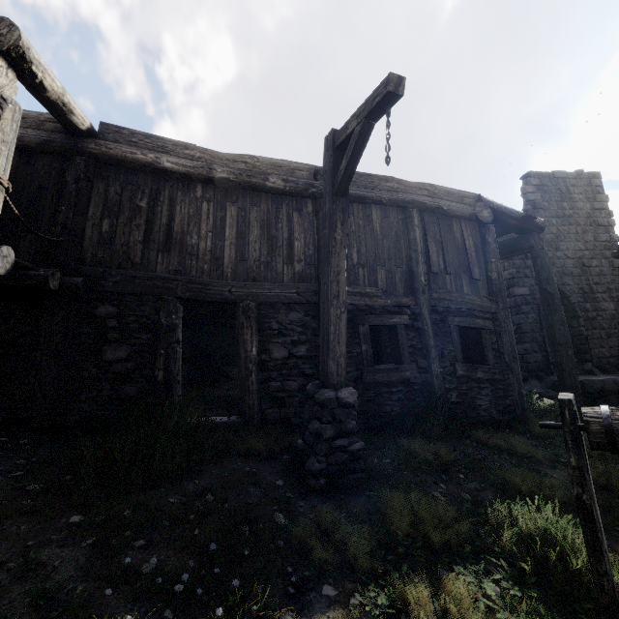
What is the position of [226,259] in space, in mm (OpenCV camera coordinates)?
(-1658, -999, 6207)

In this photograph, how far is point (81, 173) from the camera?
554 centimetres

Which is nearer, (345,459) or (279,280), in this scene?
(345,459)

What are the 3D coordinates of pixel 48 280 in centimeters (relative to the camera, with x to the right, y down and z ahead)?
(-379, -42, 450)

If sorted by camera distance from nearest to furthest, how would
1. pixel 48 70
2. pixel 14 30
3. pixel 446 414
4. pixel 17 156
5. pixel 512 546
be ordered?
1. pixel 512 546
2. pixel 14 30
3. pixel 48 70
4. pixel 17 156
5. pixel 446 414

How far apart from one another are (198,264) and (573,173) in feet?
61.8

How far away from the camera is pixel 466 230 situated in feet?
26.8

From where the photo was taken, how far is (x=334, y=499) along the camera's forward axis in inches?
148

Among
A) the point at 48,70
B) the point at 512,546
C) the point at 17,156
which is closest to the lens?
the point at 512,546

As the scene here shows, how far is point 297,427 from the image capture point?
605 centimetres

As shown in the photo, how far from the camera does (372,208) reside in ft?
24.5

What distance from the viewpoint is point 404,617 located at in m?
2.22

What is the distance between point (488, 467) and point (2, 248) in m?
7.30

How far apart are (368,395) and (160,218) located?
5.52 metres

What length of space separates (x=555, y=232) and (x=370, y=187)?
486 inches

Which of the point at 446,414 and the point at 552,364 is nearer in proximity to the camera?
the point at 446,414

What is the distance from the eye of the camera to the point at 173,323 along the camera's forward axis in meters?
5.66

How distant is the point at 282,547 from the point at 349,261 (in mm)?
5458

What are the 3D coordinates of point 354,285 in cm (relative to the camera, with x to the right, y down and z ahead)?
(101, -53, 695)

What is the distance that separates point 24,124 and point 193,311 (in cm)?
534

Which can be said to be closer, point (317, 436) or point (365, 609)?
point (365, 609)

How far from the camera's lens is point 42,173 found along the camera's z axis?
5.45 m

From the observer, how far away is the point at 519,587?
8.71 ft
